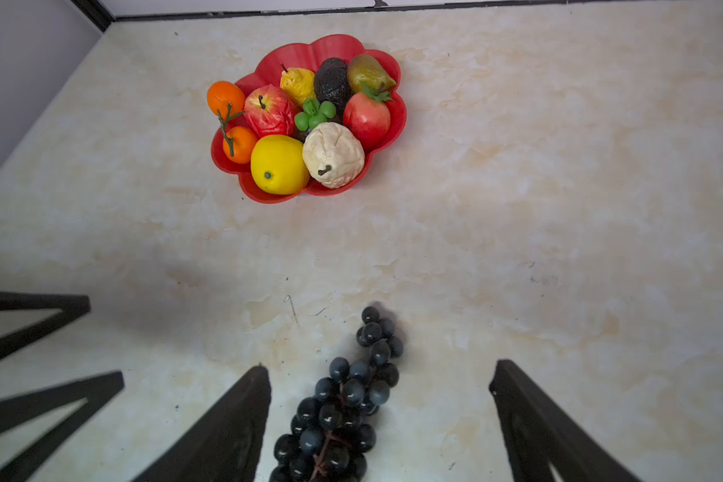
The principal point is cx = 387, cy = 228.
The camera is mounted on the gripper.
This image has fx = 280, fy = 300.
How would the fingertips need to move, in millimetres along the camera axes x right, y down, z forward, to reach the apple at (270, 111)? Give x, y, z.
(-137, -173, 253)
How is the lemon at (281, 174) positioned relative to the camera? Give its x, y, z in millimetres, where the axes are x right, y down, z forward.
(-107, -44, 302)
